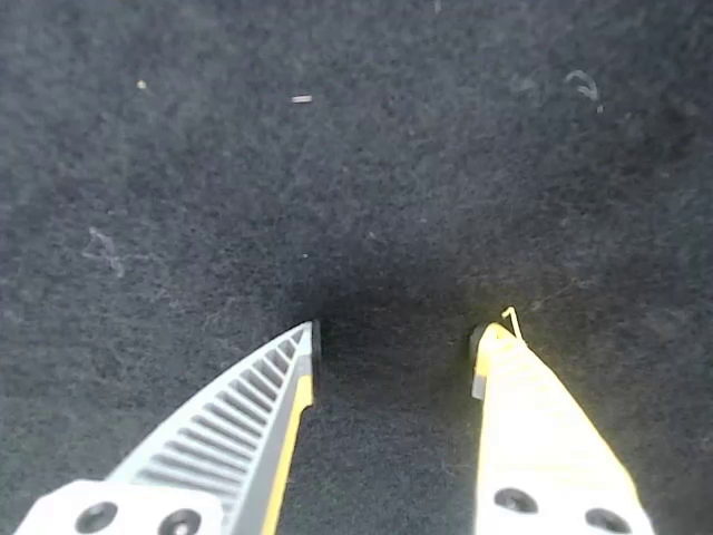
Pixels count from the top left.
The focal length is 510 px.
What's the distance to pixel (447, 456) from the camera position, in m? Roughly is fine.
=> 0.14 m
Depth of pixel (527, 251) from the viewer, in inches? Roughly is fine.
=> 4 in
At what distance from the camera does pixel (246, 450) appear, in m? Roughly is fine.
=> 0.08 m
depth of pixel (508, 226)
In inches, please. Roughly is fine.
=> 4 in
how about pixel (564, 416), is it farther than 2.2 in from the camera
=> Yes
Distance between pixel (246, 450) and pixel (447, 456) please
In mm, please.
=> 73 mm
